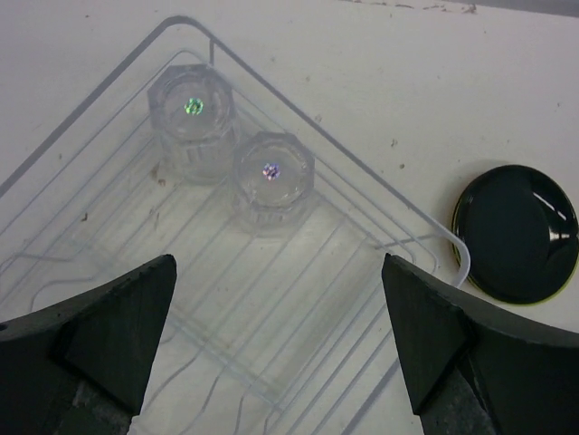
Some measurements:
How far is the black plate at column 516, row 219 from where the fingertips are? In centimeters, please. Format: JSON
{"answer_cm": 34.9}
